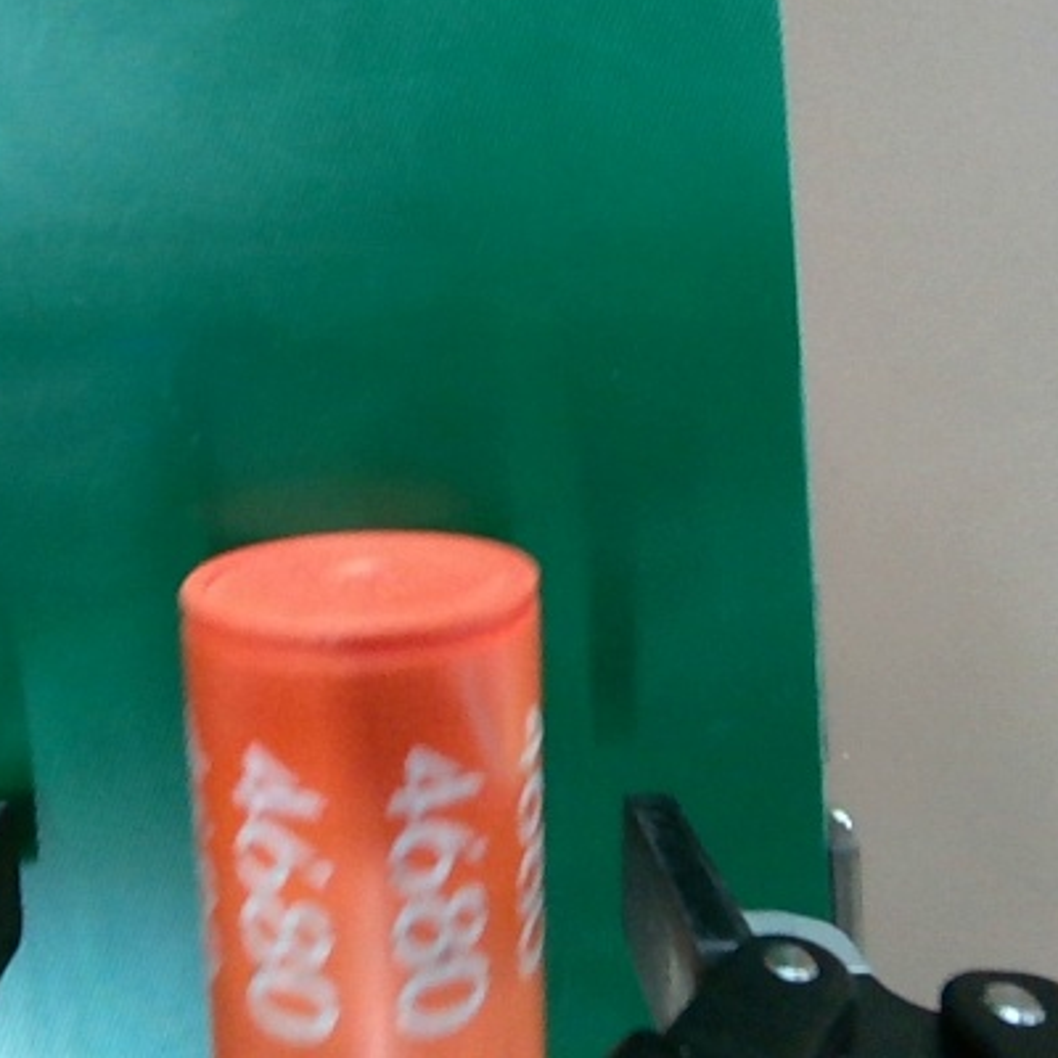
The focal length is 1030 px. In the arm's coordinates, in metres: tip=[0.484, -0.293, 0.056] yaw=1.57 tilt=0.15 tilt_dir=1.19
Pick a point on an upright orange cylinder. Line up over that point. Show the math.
Upright orange cylinder: pixel (363, 784)
Spot straight below the gripper: (327, 822)
Error right in the picture ≈ 0.002 m
Error up in the picture ≈ 0.029 m
Picture right, in the arm's axes = (cos(yaw), sin(yaw)) = (cos(1.57), sin(1.57)) = (0.001, 1.000)
Picture up, in the arm's axes = (-sin(yaw), cos(yaw)) = (-1.000, 0.001)
Move = error right × picture right + error up × picture up = 0.002 × (0.001, 1.000) + 0.029 × (-1.000, 0.001) = (-0.029, 0.002) m
Target = tip + move = (0.484, -0.293) + (-0.029, 0.002) = (0.455, -0.291) m
Distance to move = √((-0.029)² + 0.002²) = 0.029 m
Lined up before moving (within 0.02 m)? 0.029 ≥ 0.02, so no
